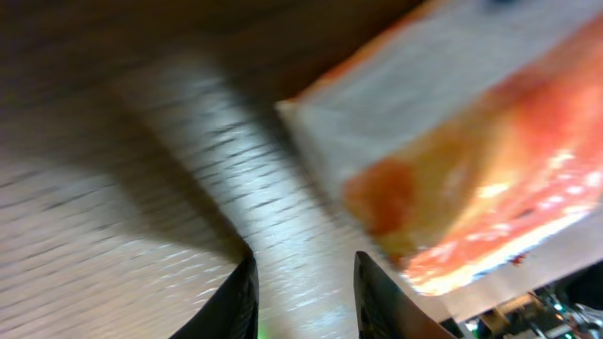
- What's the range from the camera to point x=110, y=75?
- 1.7 in
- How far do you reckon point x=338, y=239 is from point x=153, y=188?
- 2.5 in
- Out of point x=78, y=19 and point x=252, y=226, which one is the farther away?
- point x=252, y=226
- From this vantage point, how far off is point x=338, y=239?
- 4.1 in
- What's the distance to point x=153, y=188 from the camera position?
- 2.4 in
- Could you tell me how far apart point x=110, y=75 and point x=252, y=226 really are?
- 2.0 in
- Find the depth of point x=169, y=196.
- 2.5 in
